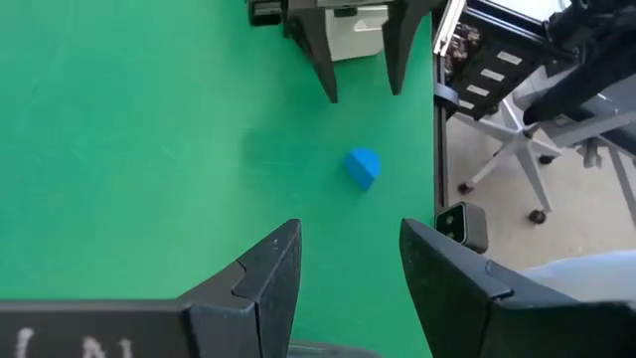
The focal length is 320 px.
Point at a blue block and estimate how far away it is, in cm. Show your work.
Position in the image: (363, 160)
Edge pixels: (350, 151), (376, 177)
Size in the image = √((376 - 350)² + (177 - 151)²) = 37 px
Real size ≈ 3.7 cm
Depth = focal length · real size / size in the image = 320 · 3.7 / 37 = 32.0 cm
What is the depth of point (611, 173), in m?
1.686
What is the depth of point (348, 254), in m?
0.301
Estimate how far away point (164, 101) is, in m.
0.330
